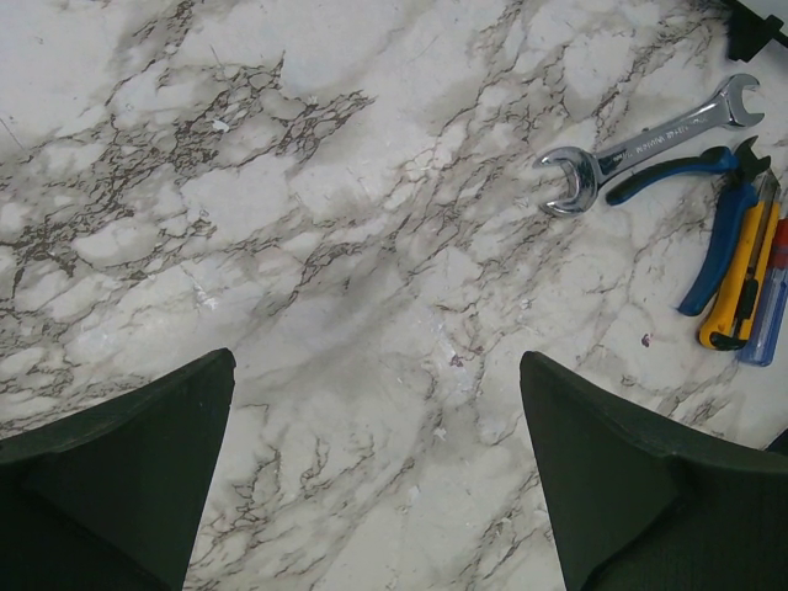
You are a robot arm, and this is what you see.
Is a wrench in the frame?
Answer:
yes
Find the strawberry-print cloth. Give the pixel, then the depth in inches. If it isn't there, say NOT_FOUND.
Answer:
NOT_FOUND
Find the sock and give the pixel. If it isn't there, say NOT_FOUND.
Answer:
NOT_FOUND
